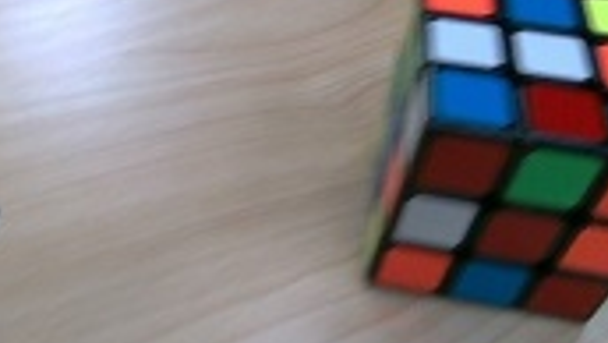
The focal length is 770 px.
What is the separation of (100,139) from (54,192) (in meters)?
0.02

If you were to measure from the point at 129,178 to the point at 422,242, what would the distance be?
0.08m

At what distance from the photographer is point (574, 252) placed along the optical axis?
0.18 meters

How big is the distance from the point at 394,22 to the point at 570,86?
114mm

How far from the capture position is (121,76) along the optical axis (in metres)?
0.23

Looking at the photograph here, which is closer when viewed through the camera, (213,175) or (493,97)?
(493,97)

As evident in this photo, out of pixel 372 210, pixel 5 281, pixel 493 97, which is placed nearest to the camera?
pixel 493 97

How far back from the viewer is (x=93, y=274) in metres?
0.18

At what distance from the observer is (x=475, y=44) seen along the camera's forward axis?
0.560ft

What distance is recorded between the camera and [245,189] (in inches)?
8.29

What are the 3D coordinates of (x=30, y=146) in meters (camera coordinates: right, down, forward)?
(-0.078, -0.007, 0.211)

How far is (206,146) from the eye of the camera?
0.22 meters

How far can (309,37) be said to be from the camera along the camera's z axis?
0.26 m

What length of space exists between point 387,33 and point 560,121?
117mm

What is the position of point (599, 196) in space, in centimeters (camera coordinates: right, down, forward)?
(5.9, 0.5, 16.2)

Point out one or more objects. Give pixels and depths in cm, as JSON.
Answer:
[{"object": "scrambled colour cube", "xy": [535, 150], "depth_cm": 15.5}]

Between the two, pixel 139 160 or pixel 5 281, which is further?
pixel 139 160

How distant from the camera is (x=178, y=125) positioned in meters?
0.22
